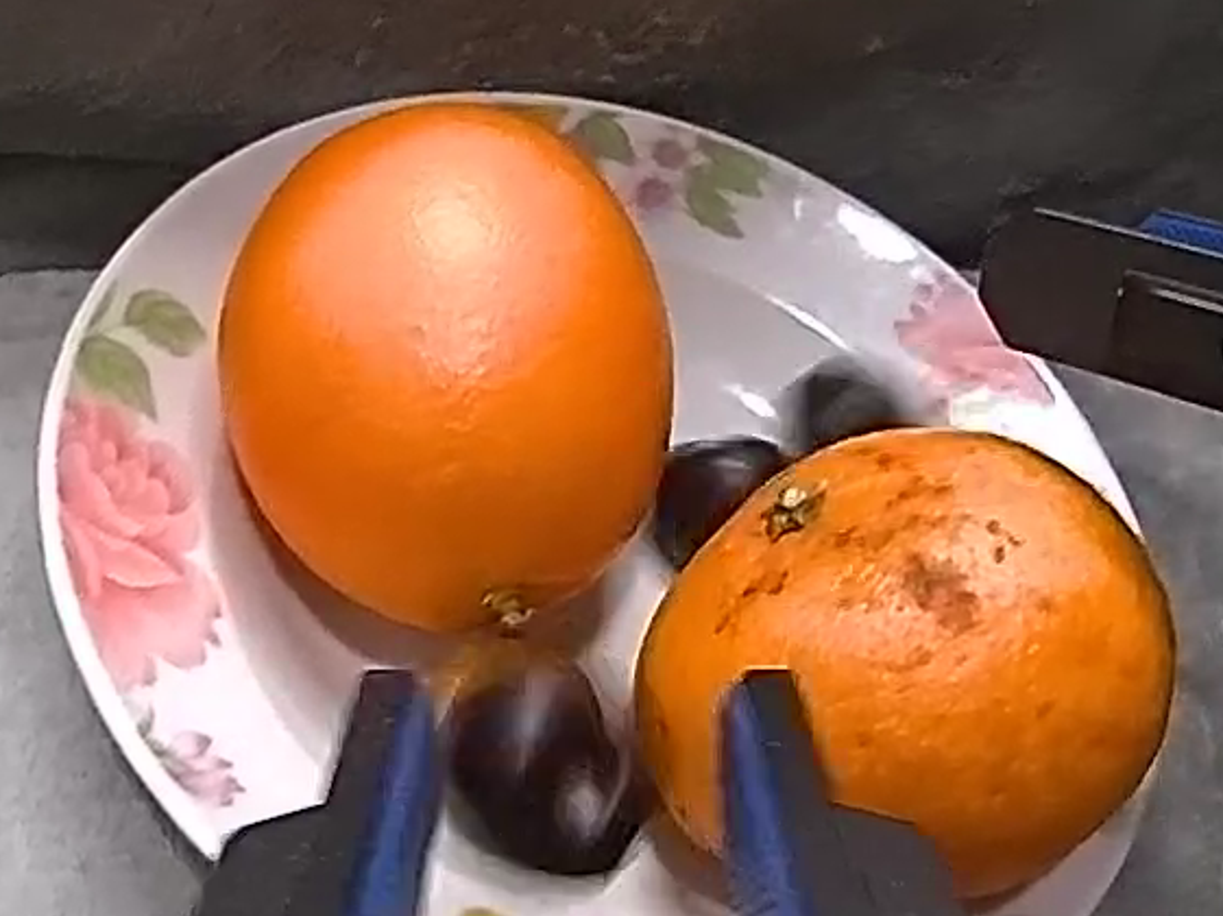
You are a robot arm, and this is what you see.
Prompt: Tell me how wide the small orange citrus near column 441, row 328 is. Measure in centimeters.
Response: Looks like 6.2 centimetres.

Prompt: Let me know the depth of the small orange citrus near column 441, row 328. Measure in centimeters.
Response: I'd estimate 16.9 centimetres.

